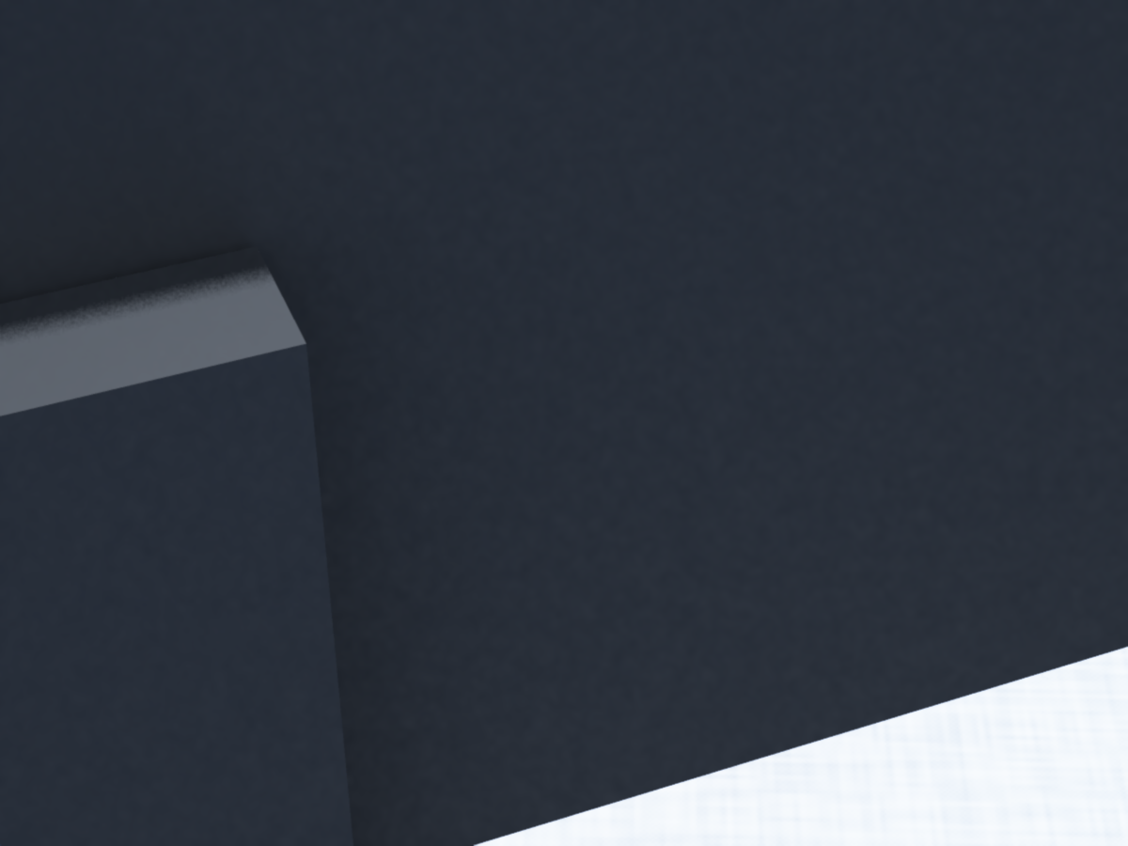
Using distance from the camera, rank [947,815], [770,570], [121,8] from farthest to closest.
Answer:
[947,815] > [770,570] > [121,8]

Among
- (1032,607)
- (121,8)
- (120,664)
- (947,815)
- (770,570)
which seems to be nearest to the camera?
(121,8)

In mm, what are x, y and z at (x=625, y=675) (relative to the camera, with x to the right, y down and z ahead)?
(11, 46, 439)

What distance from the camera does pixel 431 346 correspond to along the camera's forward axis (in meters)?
0.375

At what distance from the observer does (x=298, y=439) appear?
34.2cm

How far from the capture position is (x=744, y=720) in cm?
46.0

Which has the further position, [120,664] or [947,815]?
[947,815]

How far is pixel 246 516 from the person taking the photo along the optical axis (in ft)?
1.137

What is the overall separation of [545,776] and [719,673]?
38mm

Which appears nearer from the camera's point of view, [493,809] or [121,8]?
[121,8]

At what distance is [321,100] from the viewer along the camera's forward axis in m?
0.341

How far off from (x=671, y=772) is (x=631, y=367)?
102mm

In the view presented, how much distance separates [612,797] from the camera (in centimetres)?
45.9

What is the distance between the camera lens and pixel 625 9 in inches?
13.81

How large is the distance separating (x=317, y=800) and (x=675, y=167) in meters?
0.117

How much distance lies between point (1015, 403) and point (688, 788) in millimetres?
235

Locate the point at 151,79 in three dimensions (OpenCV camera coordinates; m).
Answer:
(-0.056, -0.047, 0.329)

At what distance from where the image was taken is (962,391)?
427 millimetres

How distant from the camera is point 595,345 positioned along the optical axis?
0.388m

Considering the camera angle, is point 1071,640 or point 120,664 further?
point 1071,640

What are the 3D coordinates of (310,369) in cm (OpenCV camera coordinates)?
(-3.9, -0.8, 36.9)

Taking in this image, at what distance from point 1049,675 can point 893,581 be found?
0.236m

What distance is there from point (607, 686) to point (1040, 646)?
9.7cm
